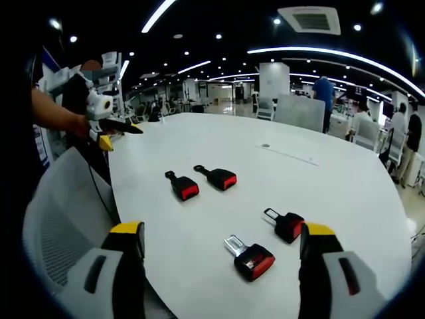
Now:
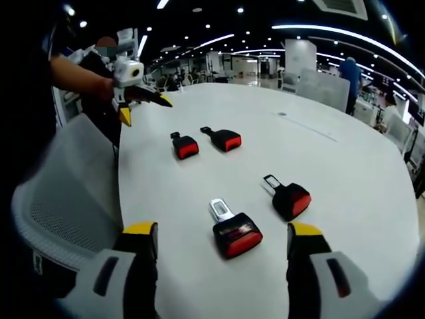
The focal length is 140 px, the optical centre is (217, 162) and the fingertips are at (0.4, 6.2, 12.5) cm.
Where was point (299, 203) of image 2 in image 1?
[297, 228]
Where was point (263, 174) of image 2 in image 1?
[263, 208]
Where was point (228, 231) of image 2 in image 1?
[248, 260]
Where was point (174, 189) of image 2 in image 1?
[185, 231]
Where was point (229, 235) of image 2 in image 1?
[250, 263]
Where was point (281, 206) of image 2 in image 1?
[283, 233]
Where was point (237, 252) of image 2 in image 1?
[258, 275]
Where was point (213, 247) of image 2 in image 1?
[237, 275]
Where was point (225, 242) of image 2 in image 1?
[249, 269]
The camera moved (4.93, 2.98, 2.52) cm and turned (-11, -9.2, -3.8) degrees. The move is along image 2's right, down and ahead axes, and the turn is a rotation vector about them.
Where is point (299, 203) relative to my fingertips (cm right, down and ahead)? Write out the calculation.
Same point in image 1: (297, 228)
Lens distortion: too large to triangulate
Depth: about 15.9 cm
Right of the camera: about 10.9 cm
Down from the camera: about 5.4 cm
From the fingertips = (right, down, depth) - fingertips = (10.9, 5.4, 15.9) - (0.4, 6.2, 12.5) = (10.5, -0.8, 3.4) cm
Between the fingers? no
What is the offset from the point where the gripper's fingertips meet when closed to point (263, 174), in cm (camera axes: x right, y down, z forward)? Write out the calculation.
Same point in image 1: (263, 208)
Lens distortion: small
Without the rotation = (263, 208) rotated by (11, 9.2, 3.8) degrees = (284, 185)
Shift in x = 284 - 263 = 21 px
Pixels from centre = 284 - 217 = 67 px
Depth = (focal length * move right - pixels from centre * move ahead) / shift = (140 * 4.93 - 67 * 2.52) / 21 = (690.2 - 168.84) / 21 = 521.36 / 21 = 24.8 cm
Right of the camera: about 8.6 cm
Down from the camera: about 2.2 cm
From the fingertips = (right, down, depth) - fingertips = (8.6, 2.2, 24.8) - (0.4, 6.2, 12.5) = (8.2, -4.0, 12.3) cm
Between the fingers? no
